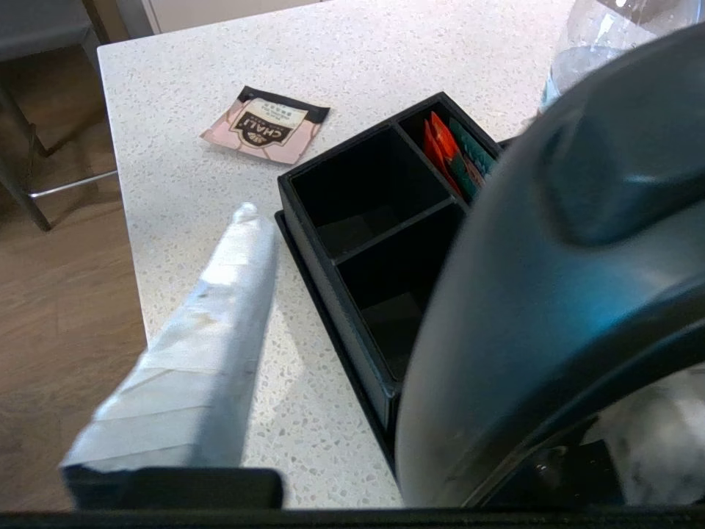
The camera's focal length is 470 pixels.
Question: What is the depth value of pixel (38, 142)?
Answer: It's 1.69 meters away.

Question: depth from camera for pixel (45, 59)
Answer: It's 2.15 meters away.

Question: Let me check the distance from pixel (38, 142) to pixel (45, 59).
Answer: I get 0.71 meters.

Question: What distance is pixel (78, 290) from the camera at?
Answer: It's 1.35 meters away.

